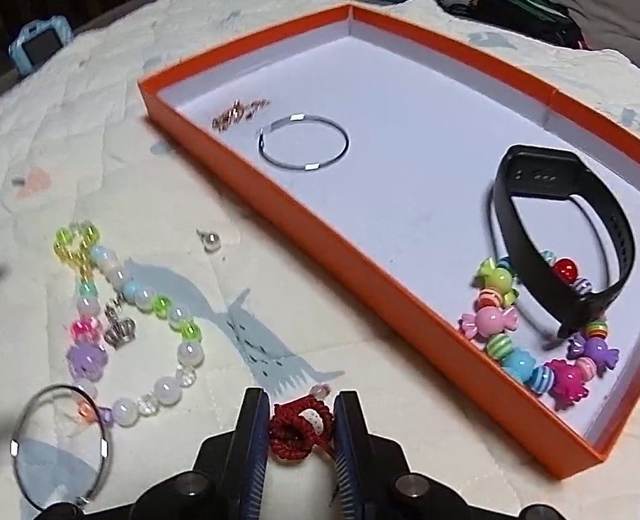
Range to the spot at pixel 595,208? (Unit: cm) Format: JSON
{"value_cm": 18.5}
Who's farther from the camera here, the spot at pixel 80,436 or the spot at pixel 3,43? Format: JSON
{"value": "spot at pixel 3,43"}
In terms of distance to the camera, which is greater: the spot at pixel 374,239 or the spot at pixel 393,386? Format: JSON
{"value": "spot at pixel 374,239"}
The spot at pixel 393,386 from the spot at pixel 176,384, distance? (Unit: cm) Format: JSON
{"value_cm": 7.7}
How far does the camera sit from the spot at pixel 176,384? (Unit: cm) Format: JSON
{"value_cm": 14.2}
Please report the distance between the lens and the spot at pixel 580,495. (Unit: cm) Format: JSON
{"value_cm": 10.9}
